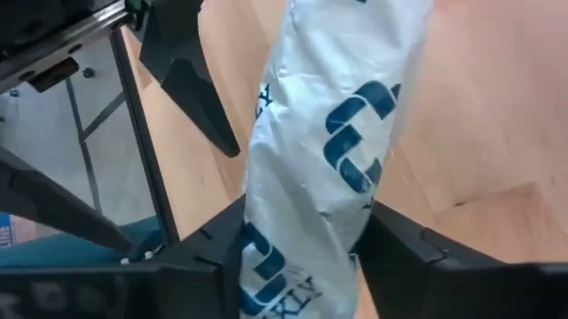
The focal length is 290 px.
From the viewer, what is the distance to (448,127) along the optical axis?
144 mm

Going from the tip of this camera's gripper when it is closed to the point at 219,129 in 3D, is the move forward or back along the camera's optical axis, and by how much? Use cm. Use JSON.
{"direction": "forward", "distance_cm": 3.2}

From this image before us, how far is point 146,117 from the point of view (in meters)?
0.266

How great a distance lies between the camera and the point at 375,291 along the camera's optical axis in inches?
3.33

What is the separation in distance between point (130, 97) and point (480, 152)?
28.9 cm

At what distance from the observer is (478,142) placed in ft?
0.451

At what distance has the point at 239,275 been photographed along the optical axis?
0.248 feet

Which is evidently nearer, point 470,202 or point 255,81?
point 470,202

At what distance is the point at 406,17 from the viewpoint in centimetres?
7.2

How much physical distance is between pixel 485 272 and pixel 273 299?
5.3 centimetres

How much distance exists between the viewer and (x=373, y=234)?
85 mm

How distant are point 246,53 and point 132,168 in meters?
0.161

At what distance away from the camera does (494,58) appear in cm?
13.4

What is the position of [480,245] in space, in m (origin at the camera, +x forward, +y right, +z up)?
(0.137, 0.094, -0.041)

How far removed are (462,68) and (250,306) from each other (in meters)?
0.143

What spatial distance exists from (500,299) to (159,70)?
145 millimetres

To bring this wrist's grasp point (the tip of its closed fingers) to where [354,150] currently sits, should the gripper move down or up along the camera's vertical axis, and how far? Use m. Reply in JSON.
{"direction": "up", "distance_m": 0.021}

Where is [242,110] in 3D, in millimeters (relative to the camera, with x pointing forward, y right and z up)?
(210, -29, 36)

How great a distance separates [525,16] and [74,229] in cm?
21.1

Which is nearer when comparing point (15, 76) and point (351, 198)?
point (351, 198)

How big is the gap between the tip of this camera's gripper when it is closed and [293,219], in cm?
3.2

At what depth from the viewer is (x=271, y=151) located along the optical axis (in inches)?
3.10

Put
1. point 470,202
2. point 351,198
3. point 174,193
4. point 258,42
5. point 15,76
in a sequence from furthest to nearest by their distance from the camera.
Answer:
point 174,193
point 258,42
point 470,202
point 15,76
point 351,198

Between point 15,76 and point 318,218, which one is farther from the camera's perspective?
point 15,76

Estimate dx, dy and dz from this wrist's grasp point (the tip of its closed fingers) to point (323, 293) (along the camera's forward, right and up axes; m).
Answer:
(-0.030, 0.001, -0.019)

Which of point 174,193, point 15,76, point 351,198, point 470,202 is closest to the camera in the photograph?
point 351,198

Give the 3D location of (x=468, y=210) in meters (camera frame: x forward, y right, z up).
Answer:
(0.139, 0.090, -0.025)
